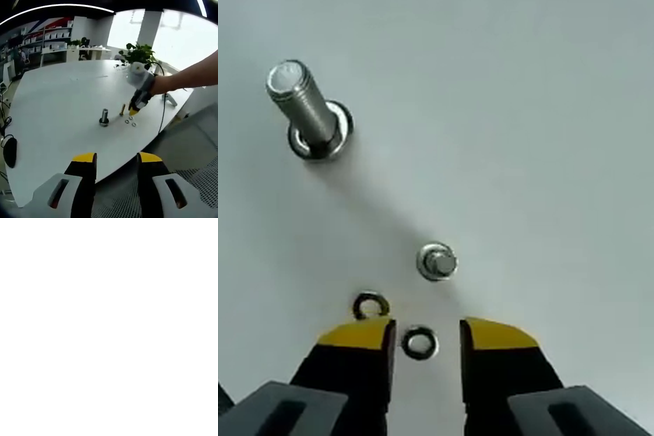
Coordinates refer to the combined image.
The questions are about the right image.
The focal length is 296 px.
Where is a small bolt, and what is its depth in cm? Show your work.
Position in the image: (436, 262)
Edges: (417, 262), (456, 262)
Apparent span = 456 - 417 = 39 px
Physical span ≈ 2.1 cm
Distance from the camera = focal length * physical span / apparent span = 296 * 2.1 / 39 = 15.9 cm
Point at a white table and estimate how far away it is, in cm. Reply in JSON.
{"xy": [575, 63], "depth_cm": 18.4}
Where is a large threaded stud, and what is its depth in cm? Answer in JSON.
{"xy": [303, 106], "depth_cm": 11.5}
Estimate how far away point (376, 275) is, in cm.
15.1
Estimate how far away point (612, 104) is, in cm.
17.7
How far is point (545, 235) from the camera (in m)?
0.156
